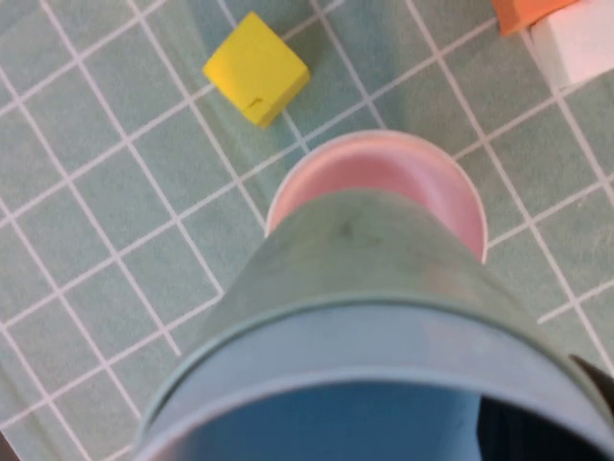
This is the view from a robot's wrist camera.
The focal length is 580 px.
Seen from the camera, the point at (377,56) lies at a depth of 29.1 cm.
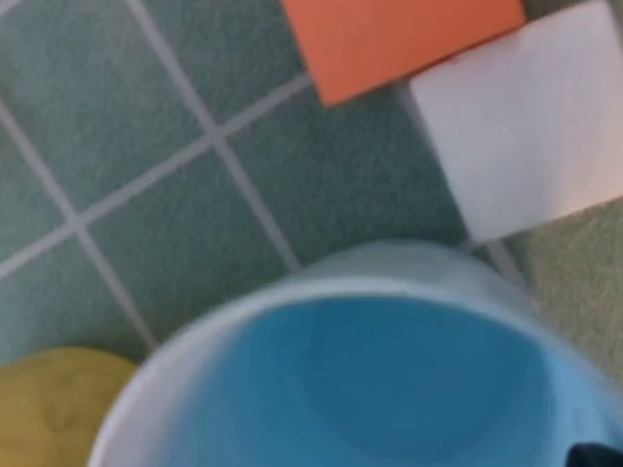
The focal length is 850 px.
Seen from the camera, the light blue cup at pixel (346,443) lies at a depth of 19.4 cm.
